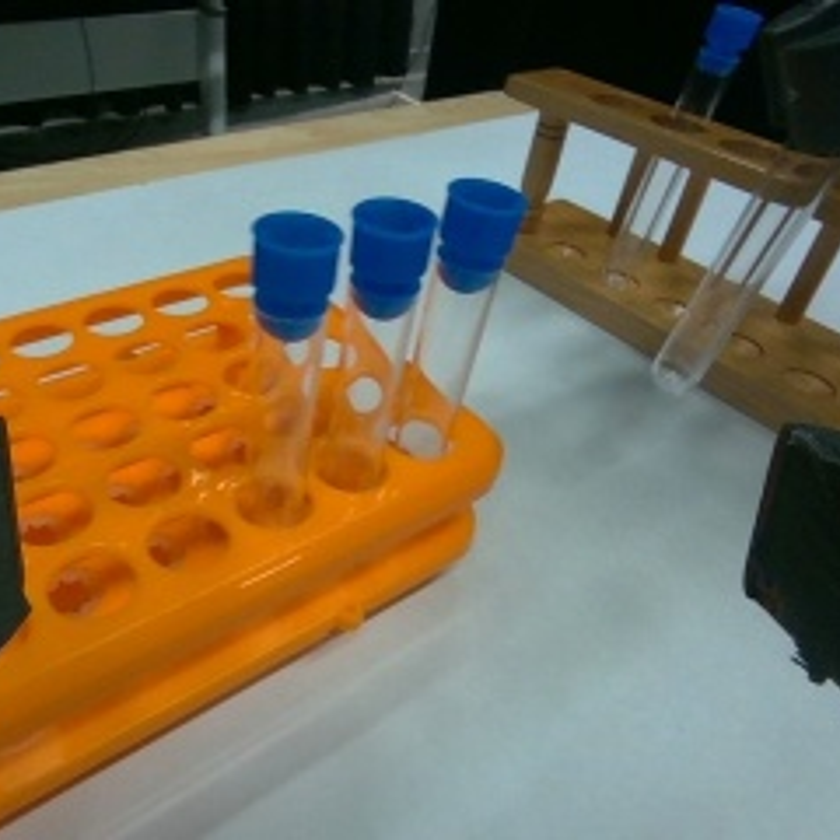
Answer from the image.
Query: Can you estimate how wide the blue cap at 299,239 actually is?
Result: 1.4 cm.
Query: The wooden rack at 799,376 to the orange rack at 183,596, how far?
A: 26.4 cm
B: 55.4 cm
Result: A: 26.4 cm
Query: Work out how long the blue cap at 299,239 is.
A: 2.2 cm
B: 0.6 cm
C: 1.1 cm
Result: A: 2.2 cm
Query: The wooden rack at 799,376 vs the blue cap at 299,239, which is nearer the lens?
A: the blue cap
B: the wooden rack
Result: A: the blue cap
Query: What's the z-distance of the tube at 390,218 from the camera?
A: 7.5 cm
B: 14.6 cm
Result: B: 14.6 cm
